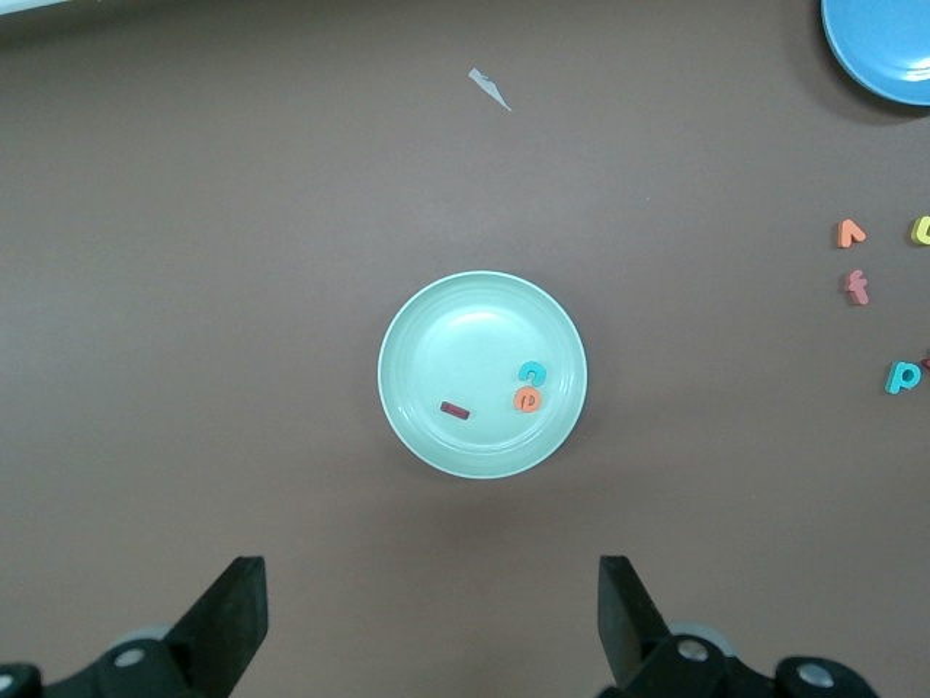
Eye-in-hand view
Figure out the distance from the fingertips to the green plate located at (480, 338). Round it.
Roughly 16 in.
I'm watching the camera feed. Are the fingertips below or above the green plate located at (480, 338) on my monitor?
Below.
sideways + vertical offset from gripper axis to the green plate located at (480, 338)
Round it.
Right: 1 in; up: 2 in.
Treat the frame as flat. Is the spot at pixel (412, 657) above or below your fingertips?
Below.
